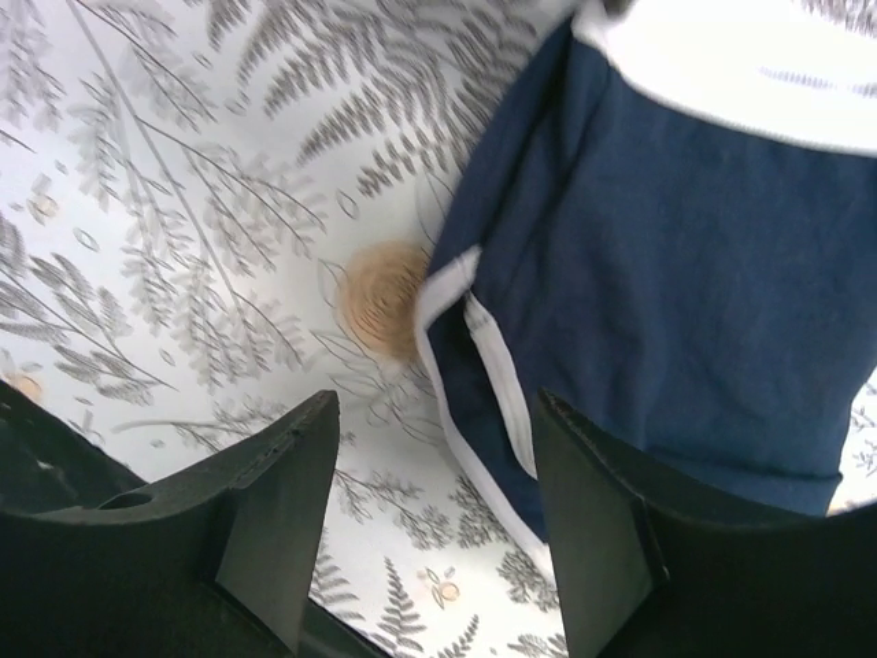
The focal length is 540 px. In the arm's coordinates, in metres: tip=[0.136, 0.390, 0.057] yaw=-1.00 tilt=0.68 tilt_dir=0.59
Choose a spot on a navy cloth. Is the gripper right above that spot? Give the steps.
Navy cloth: at (677, 273)
Spot straight below the gripper: (437, 371)
Error right in the image ≈ 0.078 m
Error up in the image ≈ 0.033 m
Image right, in the arm's axes = (cos(yaw), sin(yaw)) = (cos(-1.00), sin(-1.00)) = (0.540, -0.841)
Image up, in the arm's axes = (-sin(yaw), cos(yaw)) = (0.841, 0.540)
Move = error right × image right + error up × image up = 0.078 × (0.540, -0.841) + 0.033 × (0.841, 0.540) = (0.070, -0.048) m
New position = tip + move = (0.136, 0.390) + (0.070, -0.048) = (0.206, 0.342) m
Distance to move = √(0.070² + (-0.048)²) = 0.085 m
Lined up (within 0.02 m)? 0.085 ≥ 0.02, so no
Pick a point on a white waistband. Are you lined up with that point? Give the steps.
White waistband: at (759, 67)
Spot straight below the gripper: (437, 371)
Error right in the image ≈ 0.103 m
Error up in the image ≈ 0.097 m
Image right, in the arm's axes = (cos(yaw), sin(yaw)) = (cos(-1.00), sin(-1.00)) = (0.540, -0.841)
Image up, in the arm's axes = (-sin(yaw), cos(yaw)) = (0.841, 0.540)
Move = error right × image right + error up × image up = 0.103 × (0.540, -0.841) + 0.097 × (0.841, 0.540) = (0.137, -0.034) m
New position = tip + move = (0.136, 0.390) + (0.137, -0.034) = (0.273, 0.356) m
Distance to move = √(0.137² + (-0.034)²) = 0.141 m
Lined up (within 0.02 m)? 0.141 ≥ 0.02, so no
